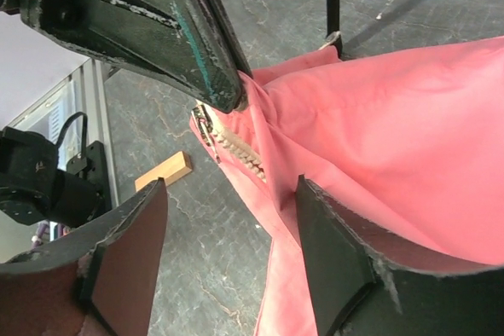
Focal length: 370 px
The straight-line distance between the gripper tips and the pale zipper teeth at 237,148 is 0.018 m.
